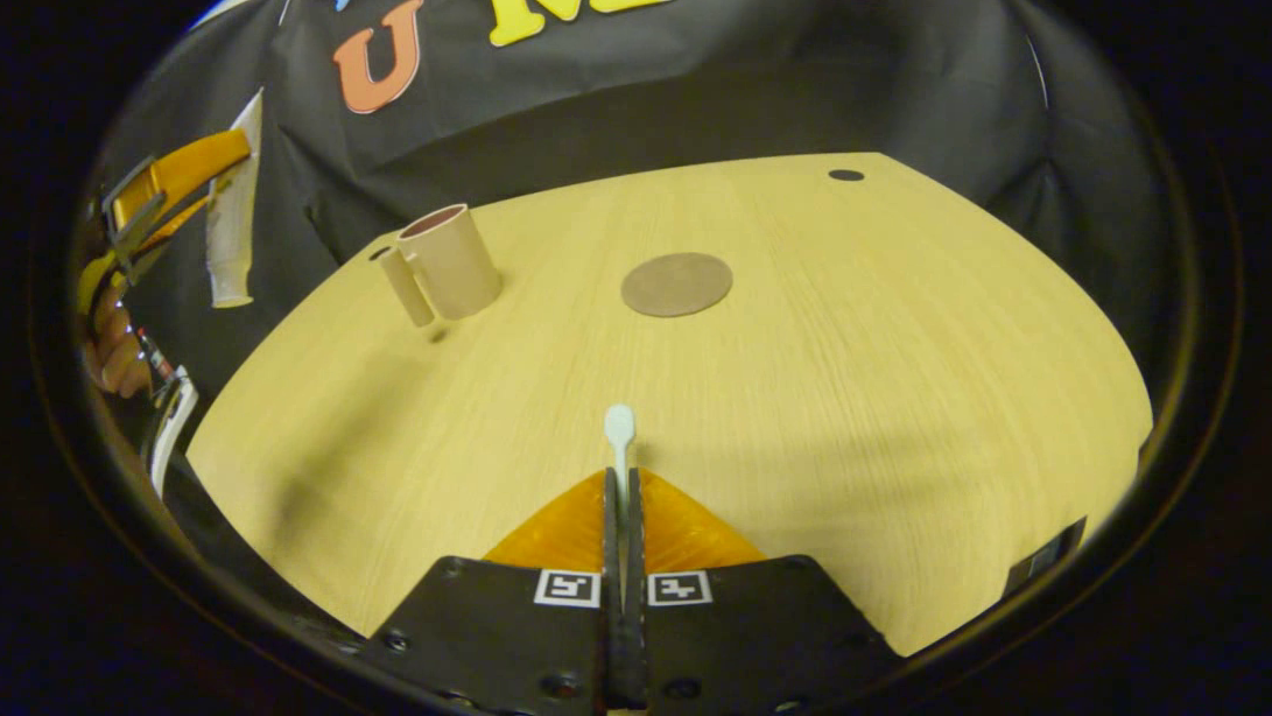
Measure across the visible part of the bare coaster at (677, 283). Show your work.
True size: about 10.0 cm
Edge pixels: (620, 294), (732, 275)
Size in pixels = sqrt((732 - 620)^2 + (294 - 275)^2) = 114 px
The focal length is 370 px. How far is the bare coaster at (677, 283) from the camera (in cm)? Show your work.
Distance = focal length * true size / size in pixels = 370 * 10.0 / 114 = 32.5 cm
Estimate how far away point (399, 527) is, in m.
0.161
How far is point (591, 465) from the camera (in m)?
0.190
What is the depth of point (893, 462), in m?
0.146
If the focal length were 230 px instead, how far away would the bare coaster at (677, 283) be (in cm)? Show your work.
Distance = focal length * true size / size in pixels = 230 * 10.0 / 114 = 20.2 cm
